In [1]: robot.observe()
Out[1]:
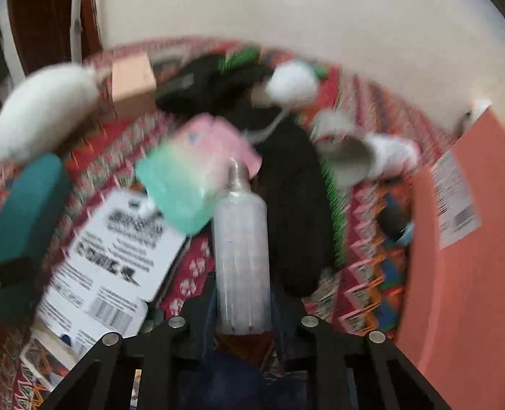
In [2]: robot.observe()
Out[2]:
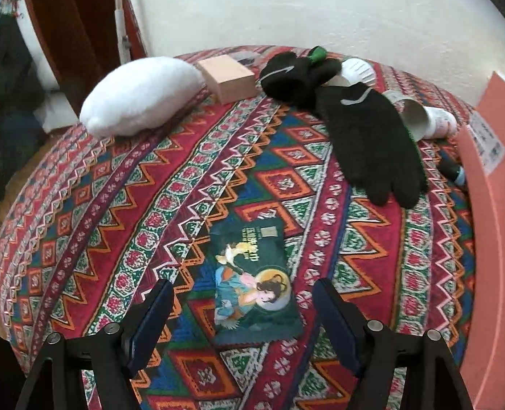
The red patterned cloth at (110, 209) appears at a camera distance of 19.8 cm.
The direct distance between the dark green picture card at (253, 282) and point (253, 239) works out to 3.3 cm.
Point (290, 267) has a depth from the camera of 15.1 cm.
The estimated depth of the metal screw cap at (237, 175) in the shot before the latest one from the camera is 12.6 cm.
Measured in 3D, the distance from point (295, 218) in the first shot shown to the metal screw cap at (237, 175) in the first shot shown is 4.5 cm.
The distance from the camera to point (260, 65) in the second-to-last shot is 21.5 cm.
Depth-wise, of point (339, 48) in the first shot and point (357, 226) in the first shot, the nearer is point (357, 226) in the first shot.
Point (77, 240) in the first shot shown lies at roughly 13.9 cm from the camera.
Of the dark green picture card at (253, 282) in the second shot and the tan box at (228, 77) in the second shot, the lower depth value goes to the dark green picture card.
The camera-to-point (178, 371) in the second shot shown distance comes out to 11.2 cm.
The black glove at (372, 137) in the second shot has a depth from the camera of 18.8 cm.
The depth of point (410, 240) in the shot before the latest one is 17.0 cm.
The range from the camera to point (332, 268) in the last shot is 14.8 cm.
